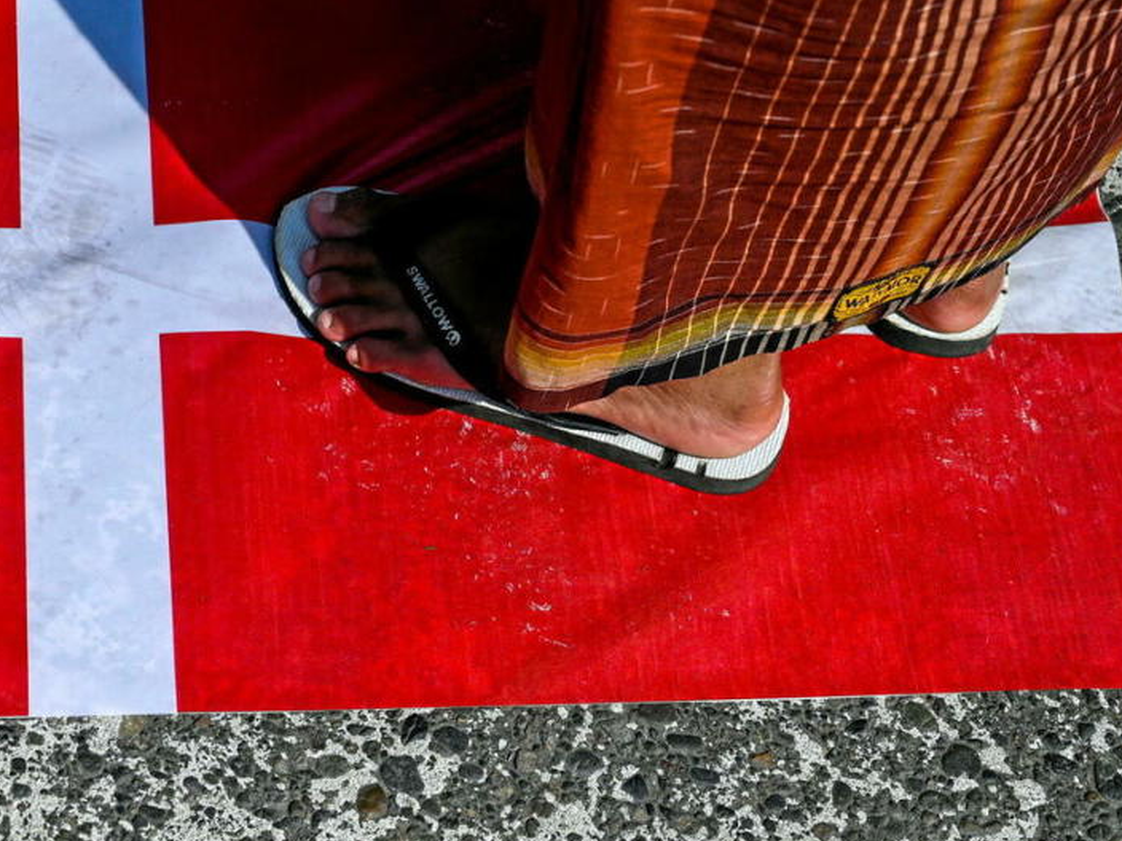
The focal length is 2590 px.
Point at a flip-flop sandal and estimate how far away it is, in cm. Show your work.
Location: (490, 405)
Edges: (271, 247), (738, 492)
Apparent size = √((738 - 271)² + (492 - 247)²) = 527 px
Physical size ≈ 26.8 cm
Depth = focal length · physical size / apparent size = 2590 · 26.8 / 527 = 131.7 cm
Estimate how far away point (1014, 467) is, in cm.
134.8
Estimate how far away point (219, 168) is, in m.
1.380
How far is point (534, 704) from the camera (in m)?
1.253
